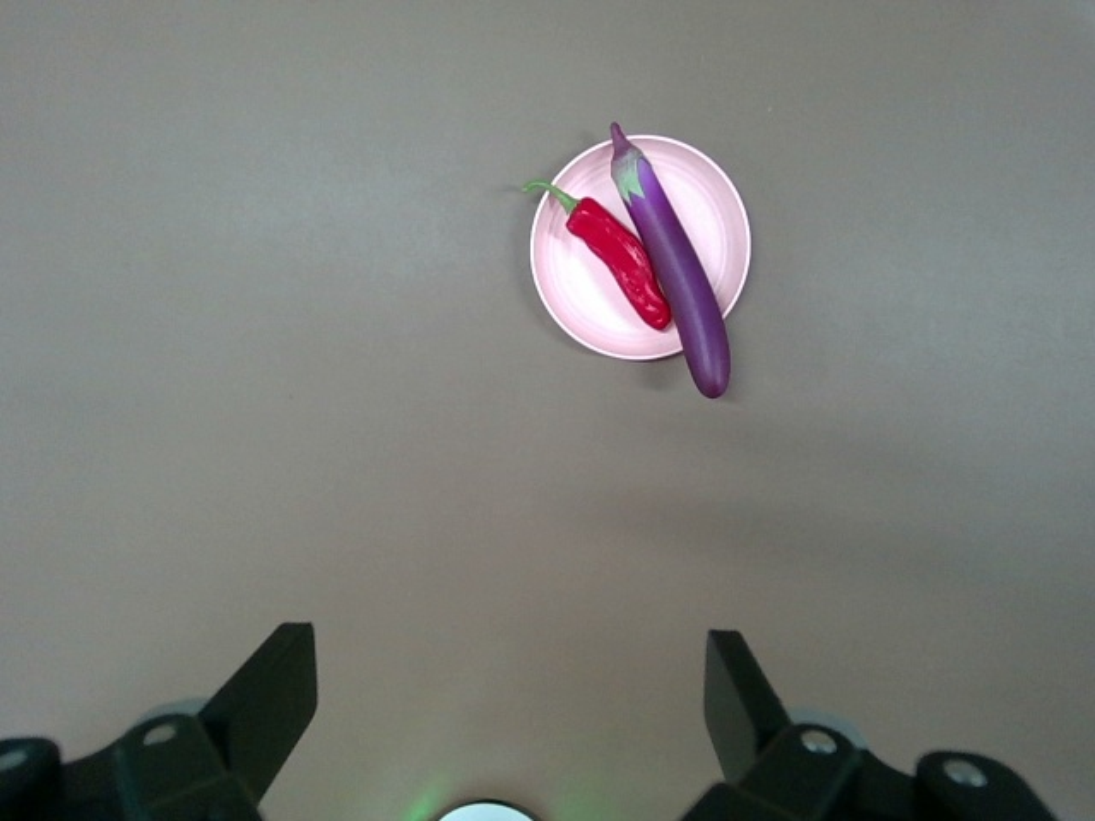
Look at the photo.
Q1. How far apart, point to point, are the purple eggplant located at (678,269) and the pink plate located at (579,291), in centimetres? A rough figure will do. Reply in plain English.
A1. The distance of the purple eggplant located at (678,269) from the pink plate located at (579,291) is about 10 centimetres.

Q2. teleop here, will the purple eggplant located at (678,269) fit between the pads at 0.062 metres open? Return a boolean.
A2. True

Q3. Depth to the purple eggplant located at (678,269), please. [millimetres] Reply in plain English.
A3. The distance between the lens and the purple eggplant located at (678,269) is 563 millimetres.

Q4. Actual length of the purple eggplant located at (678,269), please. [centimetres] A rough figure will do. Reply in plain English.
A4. From one end to the other, the purple eggplant located at (678,269) is roughly 25 centimetres.

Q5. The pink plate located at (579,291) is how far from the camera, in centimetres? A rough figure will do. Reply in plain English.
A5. Seen from the camera, the pink plate located at (579,291) lies at a depth of 63 centimetres.

